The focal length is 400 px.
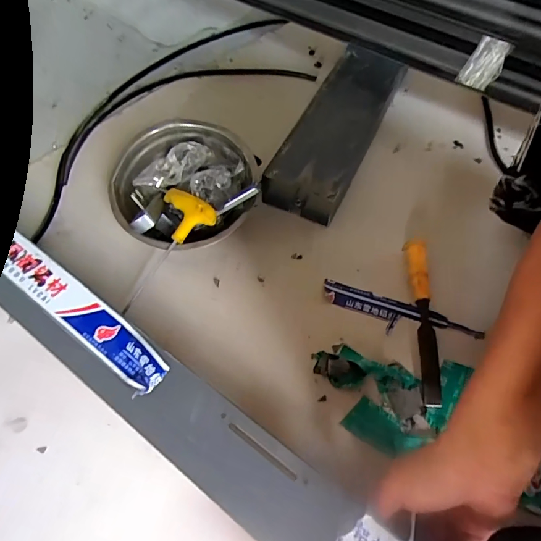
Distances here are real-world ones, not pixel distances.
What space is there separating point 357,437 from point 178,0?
860mm

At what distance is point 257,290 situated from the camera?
0.496m

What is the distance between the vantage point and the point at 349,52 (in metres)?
0.661

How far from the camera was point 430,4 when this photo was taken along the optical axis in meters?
0.588

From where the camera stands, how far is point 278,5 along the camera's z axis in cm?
70.9

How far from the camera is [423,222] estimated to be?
1.890 feet

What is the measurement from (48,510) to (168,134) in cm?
44.3

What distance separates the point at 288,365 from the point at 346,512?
172mm

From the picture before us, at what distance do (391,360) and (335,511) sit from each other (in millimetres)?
196

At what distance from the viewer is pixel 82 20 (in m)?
0.796

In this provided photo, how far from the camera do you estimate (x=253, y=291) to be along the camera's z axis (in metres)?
0.495

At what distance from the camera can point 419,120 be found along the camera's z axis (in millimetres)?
668

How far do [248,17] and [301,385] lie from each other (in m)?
0.744

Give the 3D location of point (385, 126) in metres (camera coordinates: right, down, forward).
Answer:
(0.191, -0.238, 0.662)

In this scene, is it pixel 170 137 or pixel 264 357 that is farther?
pixel 170 137

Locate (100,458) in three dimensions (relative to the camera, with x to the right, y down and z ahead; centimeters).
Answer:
(-16.9, 18.6, 39.6)

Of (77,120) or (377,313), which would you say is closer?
(377,313)

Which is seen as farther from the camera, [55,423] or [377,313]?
[377,313]

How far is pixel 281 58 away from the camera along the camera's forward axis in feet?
2.411

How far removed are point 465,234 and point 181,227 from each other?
1.278 feet

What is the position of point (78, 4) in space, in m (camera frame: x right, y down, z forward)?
(-0.393, -0.543, 0.817)

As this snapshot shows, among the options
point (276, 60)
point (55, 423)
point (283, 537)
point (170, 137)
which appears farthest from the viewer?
point (276, 60)

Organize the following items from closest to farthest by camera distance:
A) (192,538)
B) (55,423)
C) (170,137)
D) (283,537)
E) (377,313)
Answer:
1. (283,537)
2. (192,538)
3. (55,423)
4. (377,313)
5. (170,137)
